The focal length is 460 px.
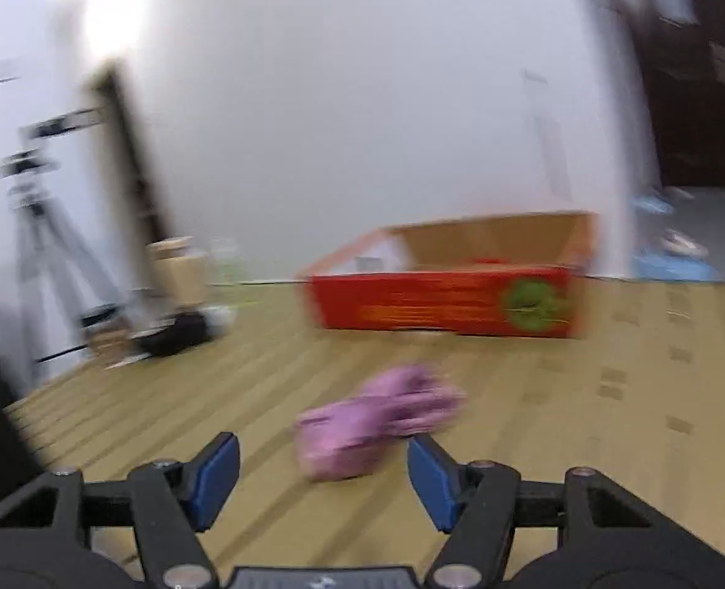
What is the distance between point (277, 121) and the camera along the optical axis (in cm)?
213.9

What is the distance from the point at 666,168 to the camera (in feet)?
9.543

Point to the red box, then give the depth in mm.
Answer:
[447,302], 452 mm

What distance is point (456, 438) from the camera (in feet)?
1.013

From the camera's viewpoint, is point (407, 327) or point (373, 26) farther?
point (373, 26)

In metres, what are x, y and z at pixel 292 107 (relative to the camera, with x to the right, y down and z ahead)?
(-0.316, -0.894, 2.048)

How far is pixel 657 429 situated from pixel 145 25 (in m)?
3.326

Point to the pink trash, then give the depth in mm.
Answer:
(373, 420), 301 mm

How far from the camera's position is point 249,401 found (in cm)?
43.7

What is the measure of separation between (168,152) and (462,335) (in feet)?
9.562

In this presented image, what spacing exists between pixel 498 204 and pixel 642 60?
2.426 m

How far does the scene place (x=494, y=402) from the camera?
338 mm

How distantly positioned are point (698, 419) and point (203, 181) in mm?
2851

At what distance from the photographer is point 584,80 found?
1.275 m

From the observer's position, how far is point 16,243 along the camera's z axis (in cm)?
113.3

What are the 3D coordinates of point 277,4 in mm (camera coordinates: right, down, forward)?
(-367, -1381, 1835)

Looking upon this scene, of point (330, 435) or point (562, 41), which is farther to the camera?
point (562, 41)

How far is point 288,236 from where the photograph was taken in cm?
241.0

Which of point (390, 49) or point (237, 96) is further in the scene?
point (237, 96)
